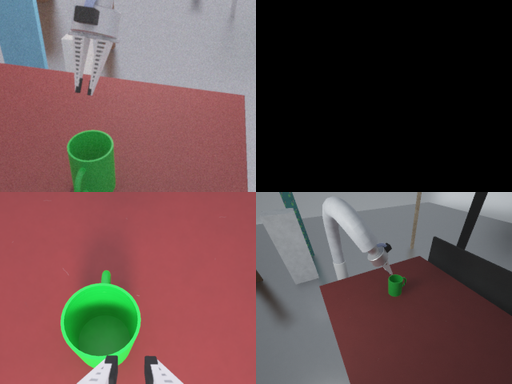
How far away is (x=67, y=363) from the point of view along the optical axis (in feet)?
0.851

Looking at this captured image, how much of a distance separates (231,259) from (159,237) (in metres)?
0.138

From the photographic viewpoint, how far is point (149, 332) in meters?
0.287

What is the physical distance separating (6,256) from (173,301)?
11.26 inches

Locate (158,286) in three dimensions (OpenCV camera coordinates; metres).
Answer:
(0.051, -0.003, 0.324)

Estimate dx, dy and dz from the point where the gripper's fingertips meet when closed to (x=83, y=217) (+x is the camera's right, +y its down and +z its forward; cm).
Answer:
(-8.9, -18.1, 27.2)

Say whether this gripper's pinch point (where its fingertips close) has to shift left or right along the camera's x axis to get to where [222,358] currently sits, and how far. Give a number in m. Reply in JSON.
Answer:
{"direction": "right", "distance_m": 0.131}

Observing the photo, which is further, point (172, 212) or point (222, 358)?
point (172, 212)

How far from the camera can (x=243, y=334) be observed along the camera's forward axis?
29.6cm

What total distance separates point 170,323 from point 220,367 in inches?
3.49

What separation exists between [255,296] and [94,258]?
27.8 cm

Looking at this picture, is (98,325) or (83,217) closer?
(98,325)

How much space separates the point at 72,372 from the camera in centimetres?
25.5

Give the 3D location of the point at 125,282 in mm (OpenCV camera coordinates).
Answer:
(-4, -9, 322)

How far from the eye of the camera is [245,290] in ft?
1.090

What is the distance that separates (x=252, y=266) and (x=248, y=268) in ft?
0.036

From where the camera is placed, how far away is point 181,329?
292mm

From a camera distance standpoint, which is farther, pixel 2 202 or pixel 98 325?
pixel 2 202

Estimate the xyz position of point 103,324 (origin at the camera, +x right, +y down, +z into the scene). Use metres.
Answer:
(-0.035, 0.053, 0.283)

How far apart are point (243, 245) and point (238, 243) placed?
0.011 meters

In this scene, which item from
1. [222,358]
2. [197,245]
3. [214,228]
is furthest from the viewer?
[214,228]

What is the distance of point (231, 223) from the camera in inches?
15.89

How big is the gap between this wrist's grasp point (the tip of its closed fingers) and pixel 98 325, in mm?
177

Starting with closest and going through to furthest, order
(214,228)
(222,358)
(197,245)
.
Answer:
(222,358)
(197,245)
(214,228)

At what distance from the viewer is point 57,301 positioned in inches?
11.76

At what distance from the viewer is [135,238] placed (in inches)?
14.44

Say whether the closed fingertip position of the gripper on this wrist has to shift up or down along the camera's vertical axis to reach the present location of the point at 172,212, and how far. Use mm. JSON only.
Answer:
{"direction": "up", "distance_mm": 200}
